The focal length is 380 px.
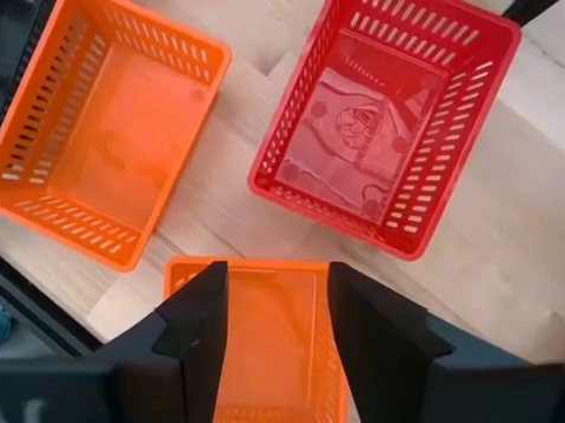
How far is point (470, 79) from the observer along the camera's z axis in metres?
0.26

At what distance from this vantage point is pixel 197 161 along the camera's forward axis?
28.2 cm

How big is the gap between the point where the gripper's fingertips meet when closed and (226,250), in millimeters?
180

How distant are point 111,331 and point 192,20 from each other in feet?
0.80

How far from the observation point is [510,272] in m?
0.30

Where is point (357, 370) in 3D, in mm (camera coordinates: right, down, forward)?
(16, 36, 87)

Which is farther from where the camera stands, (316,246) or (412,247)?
(316,246)

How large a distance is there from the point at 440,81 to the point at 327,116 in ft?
0.28

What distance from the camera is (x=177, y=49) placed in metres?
0.25

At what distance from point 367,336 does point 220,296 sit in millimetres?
32

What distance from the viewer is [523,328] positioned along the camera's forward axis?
29.7 cm

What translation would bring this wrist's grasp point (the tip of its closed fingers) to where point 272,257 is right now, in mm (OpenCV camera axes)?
(-8, 16, 177)

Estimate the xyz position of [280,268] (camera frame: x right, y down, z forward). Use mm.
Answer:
(-2, 36, 241)

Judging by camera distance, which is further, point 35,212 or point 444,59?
point 444,59

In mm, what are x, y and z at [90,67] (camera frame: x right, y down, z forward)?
(-140, -105, 264)

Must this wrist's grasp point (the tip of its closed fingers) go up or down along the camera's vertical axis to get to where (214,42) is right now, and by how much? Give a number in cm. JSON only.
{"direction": "up", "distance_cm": 11.9}

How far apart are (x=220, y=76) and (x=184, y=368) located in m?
0.20

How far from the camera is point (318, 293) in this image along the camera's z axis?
0.942 feet

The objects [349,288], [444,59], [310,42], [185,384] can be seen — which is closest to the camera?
[185,384]

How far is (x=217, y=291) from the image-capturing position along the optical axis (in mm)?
80

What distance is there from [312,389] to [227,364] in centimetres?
6.6

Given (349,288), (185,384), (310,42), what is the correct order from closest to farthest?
(185,384) → (349,288) → (310,42)

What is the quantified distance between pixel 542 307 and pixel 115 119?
34.6cm

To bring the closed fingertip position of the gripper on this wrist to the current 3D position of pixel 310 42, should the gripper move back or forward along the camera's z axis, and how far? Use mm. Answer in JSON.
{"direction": "forward", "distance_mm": 115}

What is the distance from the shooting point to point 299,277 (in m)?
0.29

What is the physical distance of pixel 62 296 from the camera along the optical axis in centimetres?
27.9

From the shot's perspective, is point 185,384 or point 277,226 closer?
point 185,384
